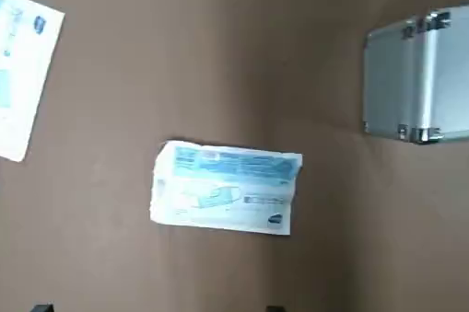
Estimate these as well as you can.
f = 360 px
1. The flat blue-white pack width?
5.5 inches
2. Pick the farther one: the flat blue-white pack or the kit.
the flat blue-white pack
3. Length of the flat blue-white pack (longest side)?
9.6 inches
